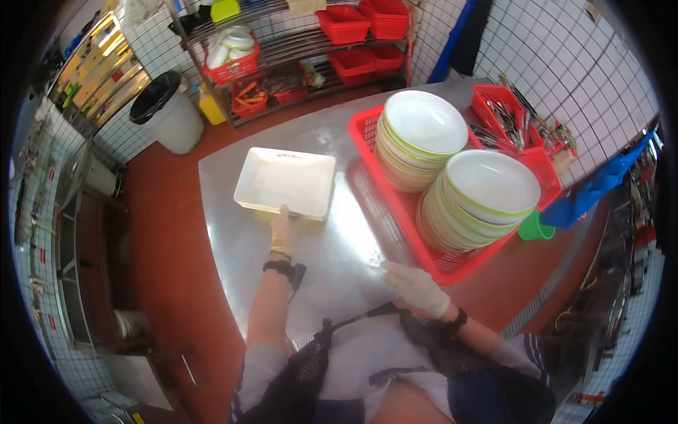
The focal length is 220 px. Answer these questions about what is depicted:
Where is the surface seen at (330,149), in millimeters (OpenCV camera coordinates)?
(-38, -183, 783)

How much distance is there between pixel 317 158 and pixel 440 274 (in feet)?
1.63

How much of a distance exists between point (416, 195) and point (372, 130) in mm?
268

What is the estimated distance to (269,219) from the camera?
59.3 cm

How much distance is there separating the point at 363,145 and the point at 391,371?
1.794 ft

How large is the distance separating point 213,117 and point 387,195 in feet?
5.65

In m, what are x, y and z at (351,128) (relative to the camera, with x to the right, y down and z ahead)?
(0.031, -0.209, 0.617)

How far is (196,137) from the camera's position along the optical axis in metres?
1.53

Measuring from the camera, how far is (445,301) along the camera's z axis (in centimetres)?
37.6

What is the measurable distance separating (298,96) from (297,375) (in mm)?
1878

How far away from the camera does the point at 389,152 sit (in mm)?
580

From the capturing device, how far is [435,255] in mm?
683

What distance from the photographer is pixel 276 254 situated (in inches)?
19.71

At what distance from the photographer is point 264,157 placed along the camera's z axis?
659 mm

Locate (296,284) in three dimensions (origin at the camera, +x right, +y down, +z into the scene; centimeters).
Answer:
(-11.1, 21.0, 50.3)

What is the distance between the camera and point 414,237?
0.52 meters

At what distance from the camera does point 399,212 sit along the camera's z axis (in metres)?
0.54
